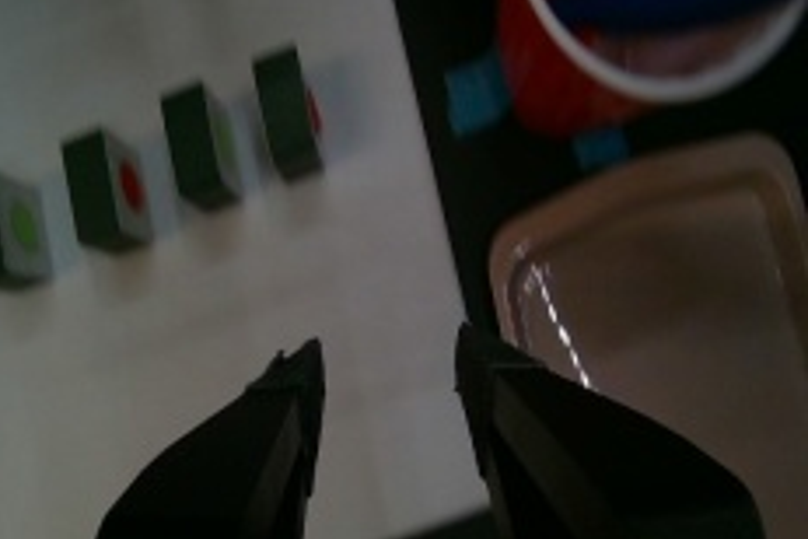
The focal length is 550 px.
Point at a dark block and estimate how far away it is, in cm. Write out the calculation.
Pixel: (288, 117)
Opposite edges: (262, 119), (310, 107)
Span in pixels = sqrt((310 - 262)^2 + (119 - 107)^2) = 49 px
Real span ≈ 2.2 cm
Depth = focal length * real span / span in pixels = 550 * 2.2 / 49 = 24.7 cm
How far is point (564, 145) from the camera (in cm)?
26.7
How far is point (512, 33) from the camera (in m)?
0.21
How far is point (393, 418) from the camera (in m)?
0.27
